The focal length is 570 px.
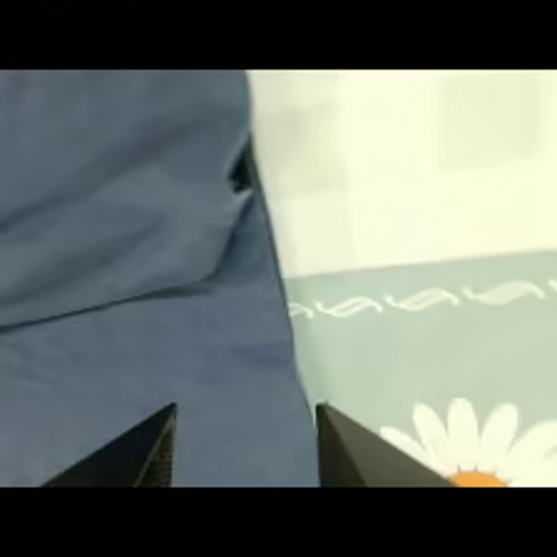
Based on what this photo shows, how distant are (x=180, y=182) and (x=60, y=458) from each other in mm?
221

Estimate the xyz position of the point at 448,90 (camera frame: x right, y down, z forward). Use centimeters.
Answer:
(8.8, -9.3, 24.3)

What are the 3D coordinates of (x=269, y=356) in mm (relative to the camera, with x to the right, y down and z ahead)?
(16, 26, 318)

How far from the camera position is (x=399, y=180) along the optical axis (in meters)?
0.264

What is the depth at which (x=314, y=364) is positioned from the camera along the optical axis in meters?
0.311

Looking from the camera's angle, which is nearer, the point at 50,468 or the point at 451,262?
the point at 451,262

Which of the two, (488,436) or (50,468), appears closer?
(488,436)

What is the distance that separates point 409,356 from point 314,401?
6.0cm

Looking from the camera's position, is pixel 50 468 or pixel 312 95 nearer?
pixel 312 95

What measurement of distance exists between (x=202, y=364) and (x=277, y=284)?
7.0 cm

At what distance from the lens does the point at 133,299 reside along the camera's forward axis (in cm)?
33.5

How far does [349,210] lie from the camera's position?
10.91 inches

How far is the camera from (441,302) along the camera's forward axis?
275 mm

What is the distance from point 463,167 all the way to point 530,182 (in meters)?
0.028

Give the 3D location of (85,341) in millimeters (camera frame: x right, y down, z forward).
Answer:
(-98, 20, 358)

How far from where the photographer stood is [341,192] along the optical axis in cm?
27.6

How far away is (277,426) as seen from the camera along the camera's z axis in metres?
0.333

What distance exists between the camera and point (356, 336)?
29.7 centimetres

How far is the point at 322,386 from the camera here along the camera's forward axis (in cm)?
31.5
